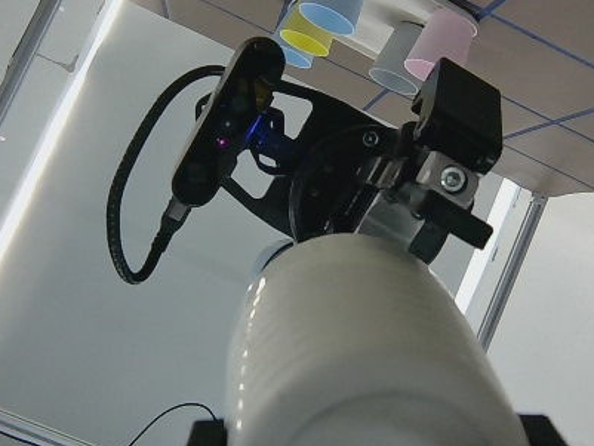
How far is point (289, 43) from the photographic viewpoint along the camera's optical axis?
1009mm

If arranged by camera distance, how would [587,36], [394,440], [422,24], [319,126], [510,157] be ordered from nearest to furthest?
[394,440], [319,126], [587,36], [422,24], [510,157]

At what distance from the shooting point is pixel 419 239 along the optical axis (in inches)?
9.03

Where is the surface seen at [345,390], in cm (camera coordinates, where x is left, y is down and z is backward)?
(-0.9, 3.2, -13.2)

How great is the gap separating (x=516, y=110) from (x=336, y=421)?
1087 mm

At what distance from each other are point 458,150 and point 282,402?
13.7cm

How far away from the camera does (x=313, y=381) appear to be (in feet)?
0.433

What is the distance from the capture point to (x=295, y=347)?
14.2 centimetres

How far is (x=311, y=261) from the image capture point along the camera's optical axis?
0.182 meters

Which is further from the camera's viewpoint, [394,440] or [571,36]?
[571,36]

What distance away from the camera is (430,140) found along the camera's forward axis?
23.9cm

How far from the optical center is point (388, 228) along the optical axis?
0.242m

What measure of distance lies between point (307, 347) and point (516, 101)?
3.421 ft

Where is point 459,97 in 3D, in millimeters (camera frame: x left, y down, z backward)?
(-59, -45, -245)

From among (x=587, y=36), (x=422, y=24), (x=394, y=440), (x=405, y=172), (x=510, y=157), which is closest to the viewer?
(x=394, y=440)

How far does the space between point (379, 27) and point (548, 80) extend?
26.0cm

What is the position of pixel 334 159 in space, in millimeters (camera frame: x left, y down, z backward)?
(-16, -28, -302)

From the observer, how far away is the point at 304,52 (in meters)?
1.028

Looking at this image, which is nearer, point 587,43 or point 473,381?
point 473,381

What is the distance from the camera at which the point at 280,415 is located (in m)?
0.133

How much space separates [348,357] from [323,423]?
0.044ft

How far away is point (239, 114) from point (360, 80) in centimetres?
105.4
